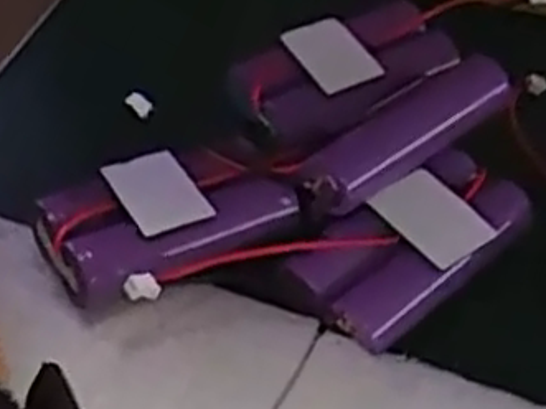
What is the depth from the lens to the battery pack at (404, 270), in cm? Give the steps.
Opposite edges: (316, 314), (505, 180)
Actual size across the line of sight ≈ 6.3 cm
Size in the image = √((505 − 316)² + (314 − 180)²) = 232 px
Focal length ≈ 1070 px
Distance from the camera = focal length × actual size ÷ size in the image = 1070 × 6.3 ÷ 232 = 29.1 cm
